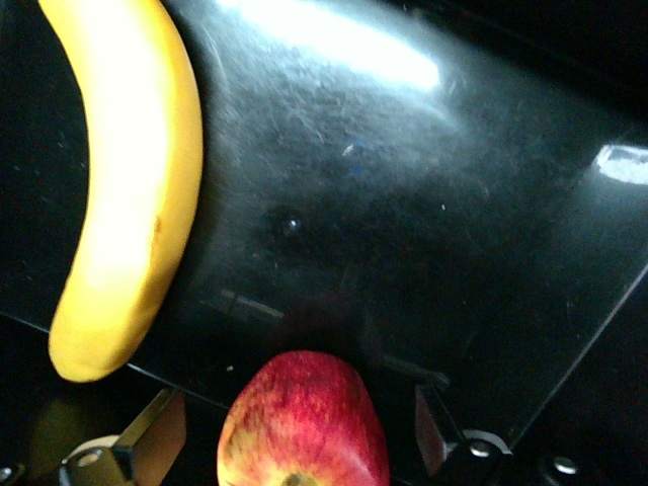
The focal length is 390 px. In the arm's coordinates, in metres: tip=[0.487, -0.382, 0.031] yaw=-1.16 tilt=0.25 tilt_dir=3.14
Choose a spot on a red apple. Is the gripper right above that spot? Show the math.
Red apple: at (304, 420)
Where the gripper would land: (302, 395)
Offset right in the image: about 0.003 m
Offset up in the image: about 0.002 m
Image right, in the arm's axes = (cos(yaw), sin(yaw)) = (cos(-1.16), sin(-1.16)) = (0.399, -0.917)
Image up, in the arm's axes = (-sin(yaw), cos(yaw)) = (0.917, 0.399)
Move = offset right * image right + offset up * image up = 0.003 * (0.399, -0.917) + 0.002 * (0.917, 0.399) = (0.003, -0.002) m
Goal = tip + move = (0.487, -0.382) + (0.003, -0.002) = (0.490, -0.384) m
Distance to move = sqrt(0.003^2 + (-0.002)^2) = 0.004 m
Lined up (within 0.02 m)? 0.004 < 0.02, so yes
